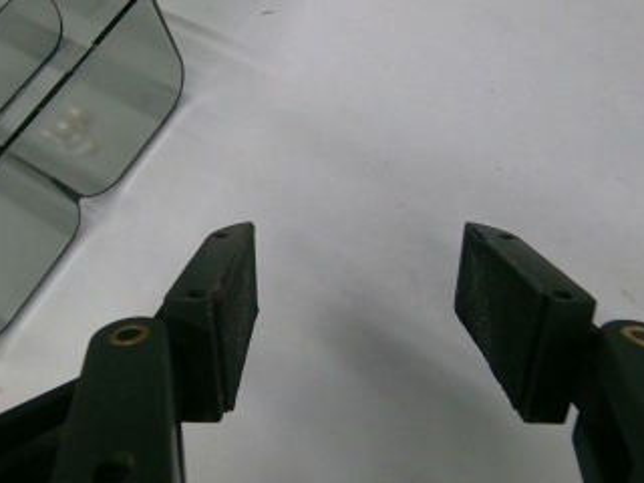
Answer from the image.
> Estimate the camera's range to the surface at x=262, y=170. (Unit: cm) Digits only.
15.3
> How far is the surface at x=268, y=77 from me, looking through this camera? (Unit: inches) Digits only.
6.5
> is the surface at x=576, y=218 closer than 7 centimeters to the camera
nope
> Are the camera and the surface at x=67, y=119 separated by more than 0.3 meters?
nope
